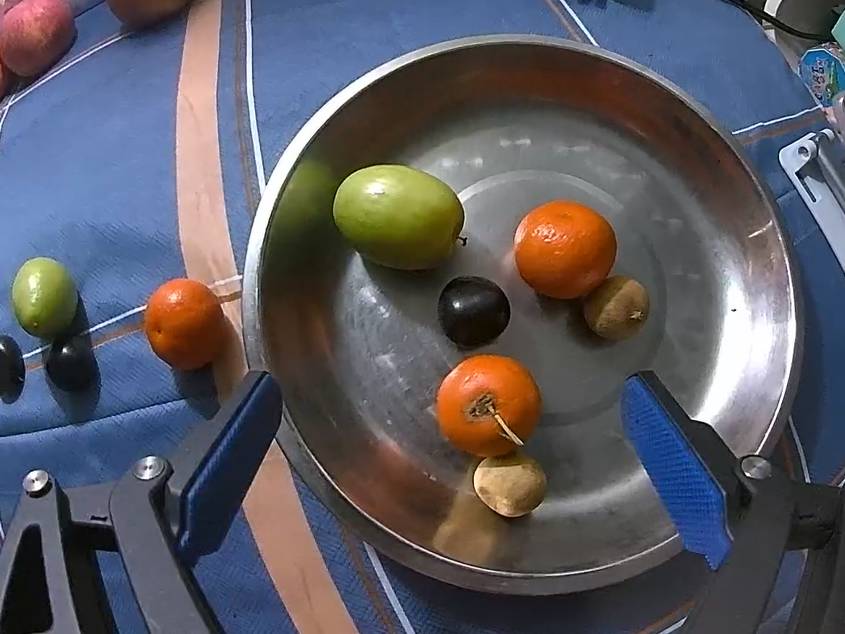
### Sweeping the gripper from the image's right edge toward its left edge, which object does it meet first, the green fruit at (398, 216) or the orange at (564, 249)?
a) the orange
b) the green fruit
a)

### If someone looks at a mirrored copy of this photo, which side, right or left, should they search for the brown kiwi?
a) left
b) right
a)

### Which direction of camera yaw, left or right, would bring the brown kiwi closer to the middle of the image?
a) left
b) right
b)

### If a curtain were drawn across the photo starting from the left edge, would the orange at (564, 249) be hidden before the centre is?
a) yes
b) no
b)

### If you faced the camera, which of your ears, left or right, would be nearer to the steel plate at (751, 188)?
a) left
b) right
a)

